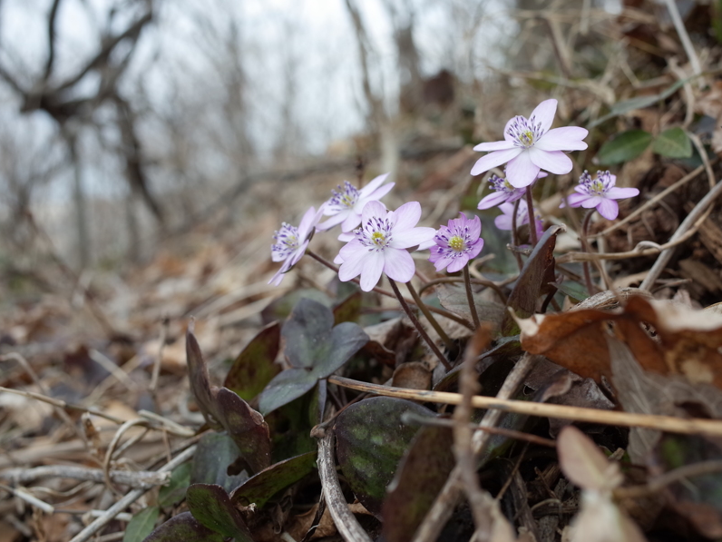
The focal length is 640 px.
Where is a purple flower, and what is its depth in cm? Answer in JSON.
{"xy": [532, 147], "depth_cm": 10.6}
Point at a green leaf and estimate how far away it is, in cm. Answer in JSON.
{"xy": [310, 352], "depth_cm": 12.7}
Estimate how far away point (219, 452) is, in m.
0.125
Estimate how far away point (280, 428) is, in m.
0.129
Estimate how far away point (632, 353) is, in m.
0.088
